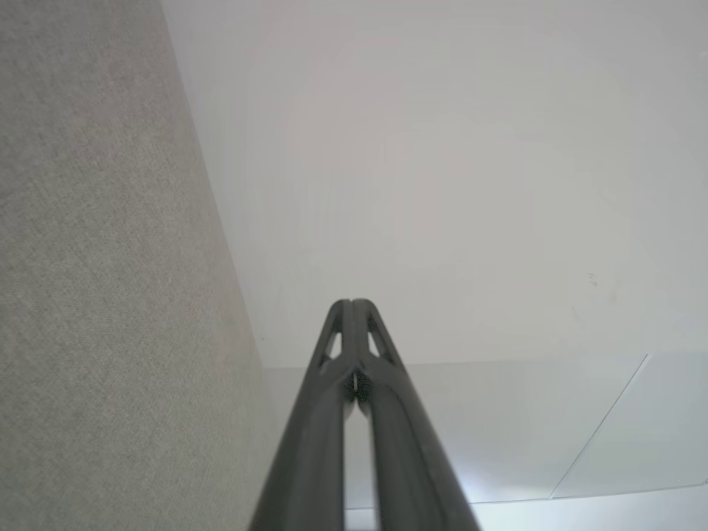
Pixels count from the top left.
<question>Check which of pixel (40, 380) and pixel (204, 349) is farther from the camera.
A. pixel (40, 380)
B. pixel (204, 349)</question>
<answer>B. pixel (204, 349)</answer>
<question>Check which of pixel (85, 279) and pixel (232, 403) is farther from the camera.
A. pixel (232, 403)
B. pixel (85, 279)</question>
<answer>A. pixel (232, 403)</answer>
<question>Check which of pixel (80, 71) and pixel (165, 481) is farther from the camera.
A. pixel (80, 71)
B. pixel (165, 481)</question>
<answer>B. pixel (165, 481)</answer>
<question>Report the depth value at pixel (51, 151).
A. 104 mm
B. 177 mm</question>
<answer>B. 177 mm</answer>
